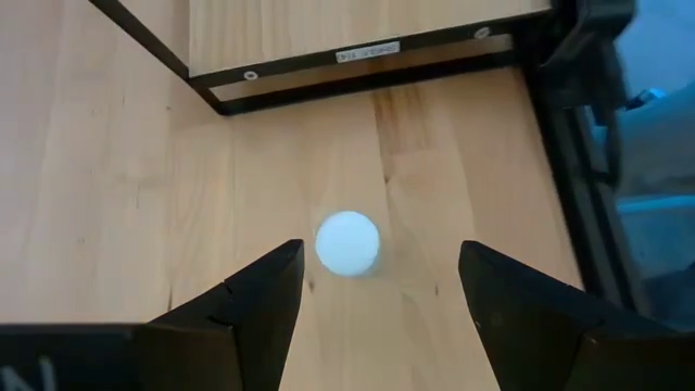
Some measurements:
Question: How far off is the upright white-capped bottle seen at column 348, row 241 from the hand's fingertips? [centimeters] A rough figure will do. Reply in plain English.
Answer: Around 4 centimeters to the upright white-capped bottle seen at column 348, row 241.

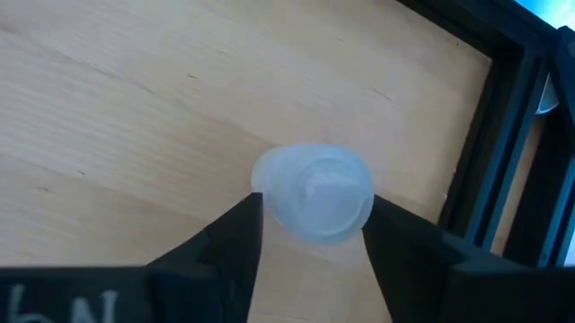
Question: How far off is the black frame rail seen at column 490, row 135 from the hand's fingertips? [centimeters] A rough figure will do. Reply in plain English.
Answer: Around 12 centimeters to the black frame rail seen at column 490, row 135.

